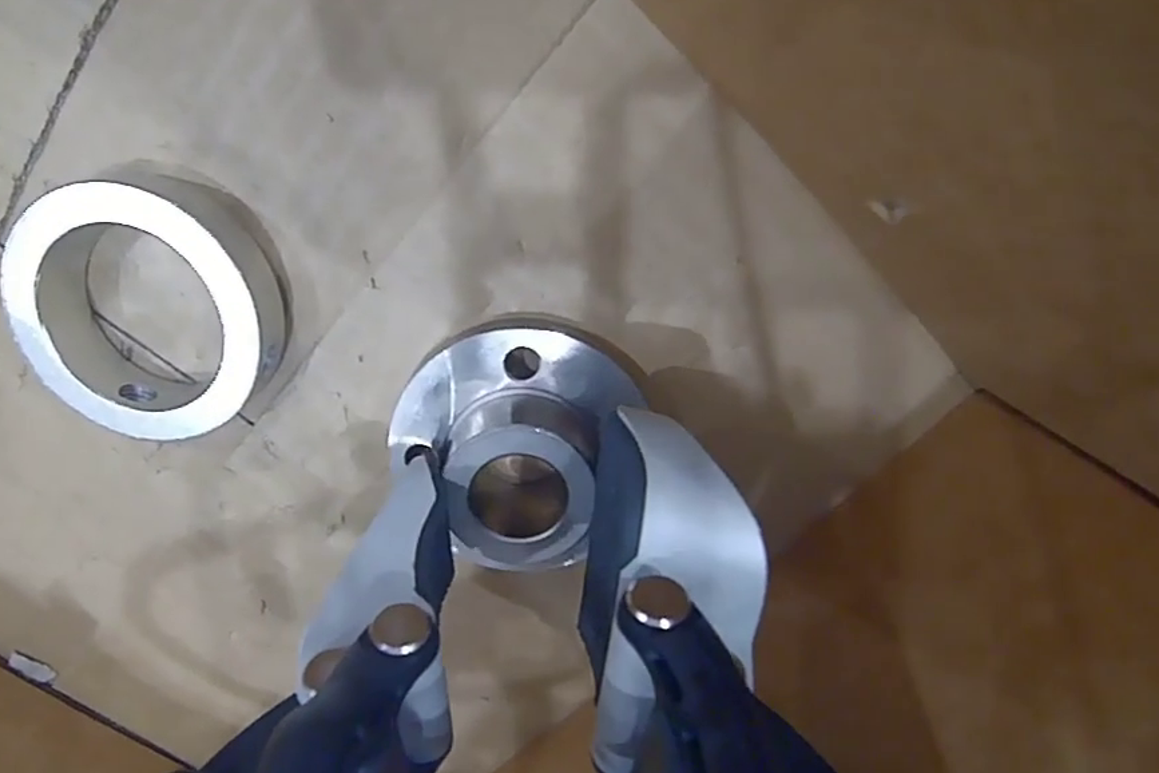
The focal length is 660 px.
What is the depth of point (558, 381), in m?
0.134
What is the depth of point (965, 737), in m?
0.103
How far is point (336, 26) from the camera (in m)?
0.117
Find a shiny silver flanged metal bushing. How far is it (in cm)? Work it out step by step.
Pixel: (46, 256)
Edge pixels: (62, 186), (226, 421)
Size in the image = sqrt((226 - 62)^2 + (421 - 186)^2) = 287 px
Physical size ≈ 5.4 cm
Depth = focal length * physical size / size in the image = 660 * 5.4 / 287 = 12.4 cm
